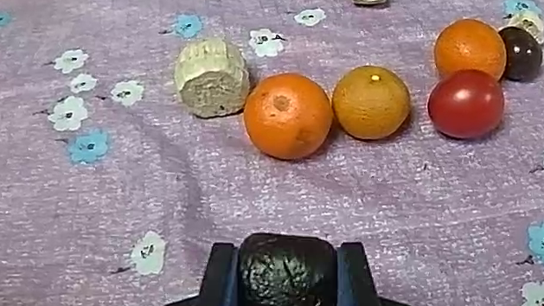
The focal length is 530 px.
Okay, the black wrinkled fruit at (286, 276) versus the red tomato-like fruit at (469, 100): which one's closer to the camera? The black wrinkled fruit.
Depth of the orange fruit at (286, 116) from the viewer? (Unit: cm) Approx. 19.7 centimeters.
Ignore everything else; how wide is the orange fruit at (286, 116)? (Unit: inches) Approx. 1.3 inches.
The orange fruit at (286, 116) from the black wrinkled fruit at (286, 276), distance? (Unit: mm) Approx. 99 millimeters.
